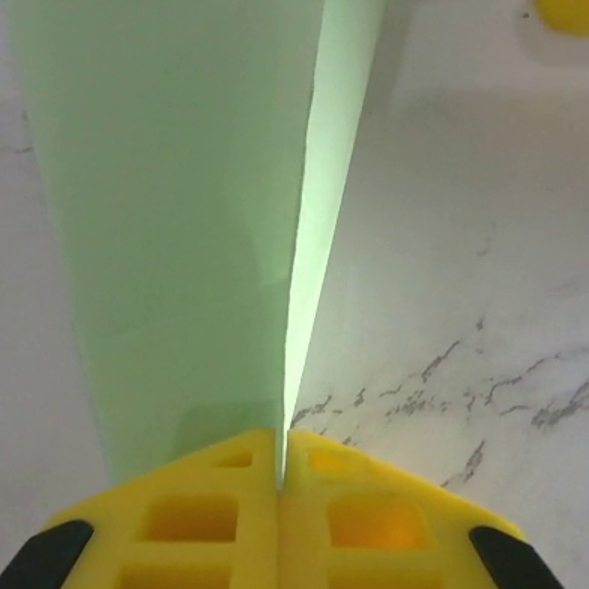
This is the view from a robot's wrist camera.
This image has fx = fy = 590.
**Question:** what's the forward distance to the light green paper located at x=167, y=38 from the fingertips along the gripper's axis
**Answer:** 6.1 cm

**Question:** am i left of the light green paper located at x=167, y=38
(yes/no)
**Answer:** no

